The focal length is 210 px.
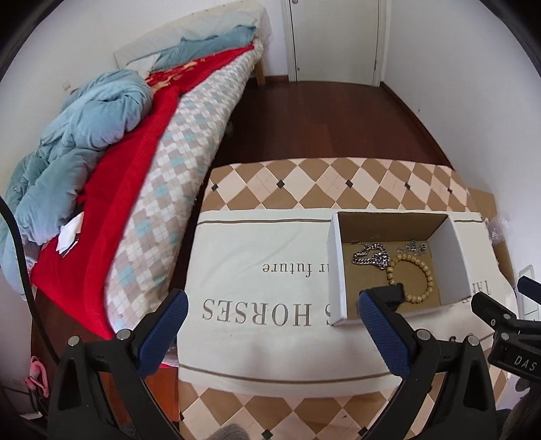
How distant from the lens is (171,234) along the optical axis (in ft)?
1.160

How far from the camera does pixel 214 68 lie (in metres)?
0.744

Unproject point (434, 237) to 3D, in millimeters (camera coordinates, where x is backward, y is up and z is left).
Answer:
(-245, -12, -247)

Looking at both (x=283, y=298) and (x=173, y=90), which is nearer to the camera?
(x=283, y=298)

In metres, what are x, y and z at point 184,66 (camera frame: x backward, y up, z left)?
(-0.998, 1.117, 0.603)

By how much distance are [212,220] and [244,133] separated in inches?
41.76

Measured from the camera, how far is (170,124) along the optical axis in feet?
1.554

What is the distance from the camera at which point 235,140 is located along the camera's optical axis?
3.860 ft

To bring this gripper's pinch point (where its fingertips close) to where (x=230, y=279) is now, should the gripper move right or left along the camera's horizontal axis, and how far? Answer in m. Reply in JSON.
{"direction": "left", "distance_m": 0.057}

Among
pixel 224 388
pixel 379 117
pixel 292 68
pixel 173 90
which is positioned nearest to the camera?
pixel 224 388

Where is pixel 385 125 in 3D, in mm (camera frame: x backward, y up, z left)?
(-1158, 724, -793)

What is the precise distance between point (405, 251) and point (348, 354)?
0.555ft

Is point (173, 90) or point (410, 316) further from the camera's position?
point (173, 90)

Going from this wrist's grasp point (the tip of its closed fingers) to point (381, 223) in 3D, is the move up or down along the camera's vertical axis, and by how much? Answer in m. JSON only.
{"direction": "up", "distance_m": 0.042}

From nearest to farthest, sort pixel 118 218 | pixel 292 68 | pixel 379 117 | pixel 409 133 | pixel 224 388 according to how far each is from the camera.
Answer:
pixel 224 388, pixel 118 218, pixel 409 133, pixel 379 117, pixel 292 68

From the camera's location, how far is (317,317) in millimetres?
237

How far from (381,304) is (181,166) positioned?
0.448 metres

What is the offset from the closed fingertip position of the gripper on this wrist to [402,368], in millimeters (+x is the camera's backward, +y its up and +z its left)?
(75, -19, -51)

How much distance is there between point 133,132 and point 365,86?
6.762 ft

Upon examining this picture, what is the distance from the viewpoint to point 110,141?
1.394 ft

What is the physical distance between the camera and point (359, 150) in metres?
1.032

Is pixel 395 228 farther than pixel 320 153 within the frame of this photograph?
No

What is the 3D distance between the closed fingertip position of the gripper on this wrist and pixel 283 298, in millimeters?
136

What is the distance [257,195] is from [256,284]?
151 mm

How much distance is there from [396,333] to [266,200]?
0.955 feet

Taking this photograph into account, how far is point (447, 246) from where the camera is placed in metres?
0.213

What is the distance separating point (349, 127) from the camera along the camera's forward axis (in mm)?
1153
